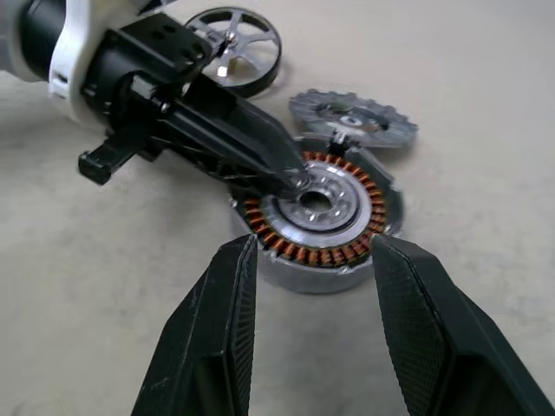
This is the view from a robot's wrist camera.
I'm trying to tell which is farther from the camera, the point @ (350, 113) or the motor housing @ (318, 217). Answer in JSON.
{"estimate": "point @ (350, 113)"}
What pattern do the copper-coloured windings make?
They form a ring of evenly spaced segments.
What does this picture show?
A robot gripper reaches into a round motor part with copper windings on a pale surface, with a spoked wheel-like part and a grey toothed-edged disc nearby, while two dark gripper fingers show in the foreground.
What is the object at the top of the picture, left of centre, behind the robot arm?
It is a round, spoked metal part with a dark rim.
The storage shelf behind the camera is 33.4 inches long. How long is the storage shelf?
33.4 inches
